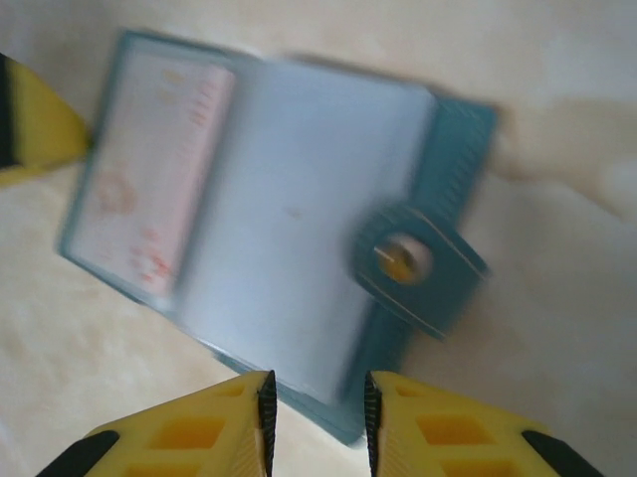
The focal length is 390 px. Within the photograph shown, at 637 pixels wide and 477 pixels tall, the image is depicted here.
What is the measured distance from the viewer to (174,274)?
144 millimetres

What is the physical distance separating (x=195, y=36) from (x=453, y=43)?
104 mm

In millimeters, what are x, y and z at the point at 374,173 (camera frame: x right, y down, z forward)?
(16, -20, 113)

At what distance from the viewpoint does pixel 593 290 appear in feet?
0.32

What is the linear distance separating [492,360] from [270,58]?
12.5 cm

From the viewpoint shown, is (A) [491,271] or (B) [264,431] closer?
(B) [264,431]

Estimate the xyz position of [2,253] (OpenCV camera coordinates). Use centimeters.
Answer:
(-17.2, 0.6, 21.1)

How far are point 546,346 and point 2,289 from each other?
25.4 cm

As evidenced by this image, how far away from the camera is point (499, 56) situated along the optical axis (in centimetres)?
11.0

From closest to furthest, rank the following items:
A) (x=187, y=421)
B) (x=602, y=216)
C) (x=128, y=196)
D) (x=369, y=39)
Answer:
(x=187, y=421) < (x=602, y=216) < (x=369, y=39) < (x=128, y=196)

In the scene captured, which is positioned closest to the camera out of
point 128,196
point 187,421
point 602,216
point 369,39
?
point 187,421

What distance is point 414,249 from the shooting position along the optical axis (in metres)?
0.10

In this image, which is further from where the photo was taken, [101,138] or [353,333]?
[101,138]

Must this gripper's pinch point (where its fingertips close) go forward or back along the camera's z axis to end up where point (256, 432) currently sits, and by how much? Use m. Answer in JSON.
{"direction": "back", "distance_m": 0.019}

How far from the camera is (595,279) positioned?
0.319 feet

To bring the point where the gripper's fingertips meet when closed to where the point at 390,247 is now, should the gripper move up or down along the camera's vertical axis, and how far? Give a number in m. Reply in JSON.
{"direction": "up", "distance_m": 0.034}

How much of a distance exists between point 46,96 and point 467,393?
0.571ft

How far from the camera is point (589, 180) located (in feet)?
0.33

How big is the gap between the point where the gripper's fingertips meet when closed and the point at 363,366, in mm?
25

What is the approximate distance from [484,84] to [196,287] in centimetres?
11.3

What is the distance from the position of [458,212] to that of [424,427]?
6.2cm

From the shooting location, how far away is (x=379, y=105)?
113mm

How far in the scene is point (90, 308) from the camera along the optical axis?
17.7 centimetres

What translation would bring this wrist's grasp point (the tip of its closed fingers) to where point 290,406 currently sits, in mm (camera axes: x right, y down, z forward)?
(-10, 18, 34)

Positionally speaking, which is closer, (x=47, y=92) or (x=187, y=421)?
(x=187, y=421)

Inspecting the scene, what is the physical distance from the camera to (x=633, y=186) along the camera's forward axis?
3.74 inches

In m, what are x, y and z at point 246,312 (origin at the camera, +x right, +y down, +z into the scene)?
(-0.024, 0.023, 0.131)
